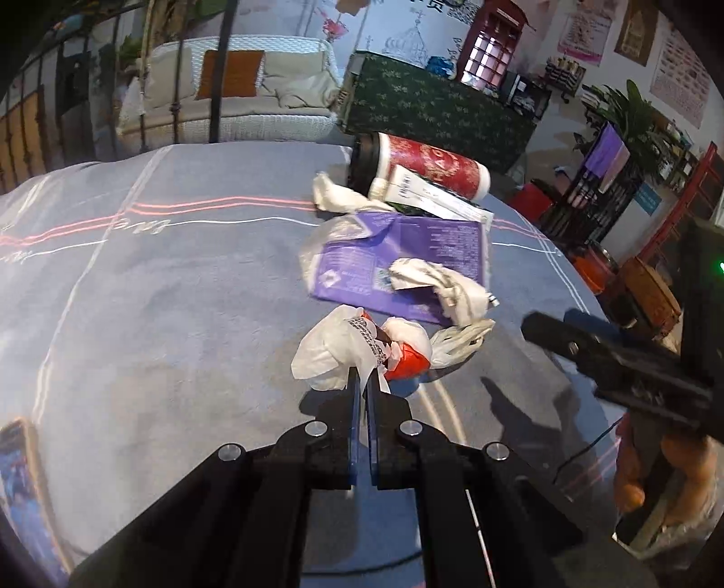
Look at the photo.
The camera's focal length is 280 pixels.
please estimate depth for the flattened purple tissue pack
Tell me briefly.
Somewhere near 0.256 meters.
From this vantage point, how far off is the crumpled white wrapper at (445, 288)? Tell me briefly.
It's roughly 0.214 meters from the lens.
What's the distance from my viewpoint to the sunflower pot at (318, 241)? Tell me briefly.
I can't see the sunflower pot here.
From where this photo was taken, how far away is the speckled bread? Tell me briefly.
I don't see a speckled bread.
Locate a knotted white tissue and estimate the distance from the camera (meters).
(334, 194), 0.264 meters
